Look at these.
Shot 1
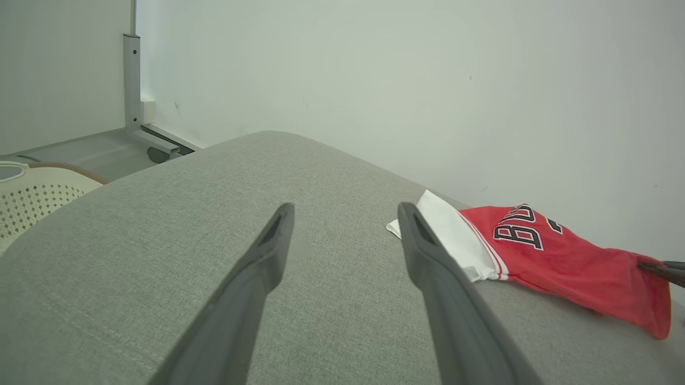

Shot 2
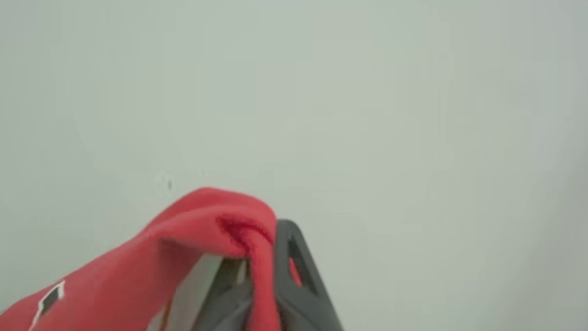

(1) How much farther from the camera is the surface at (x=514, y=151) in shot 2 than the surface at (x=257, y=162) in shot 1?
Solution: 22.2 cm
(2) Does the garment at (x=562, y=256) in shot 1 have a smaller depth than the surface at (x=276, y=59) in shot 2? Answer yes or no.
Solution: yes
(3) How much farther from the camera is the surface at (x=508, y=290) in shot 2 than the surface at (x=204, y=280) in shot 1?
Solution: 51.3 cm
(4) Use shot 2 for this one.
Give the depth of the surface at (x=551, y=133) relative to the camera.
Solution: 61.9 cm
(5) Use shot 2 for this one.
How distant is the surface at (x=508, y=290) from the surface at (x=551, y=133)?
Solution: 28.1 cm
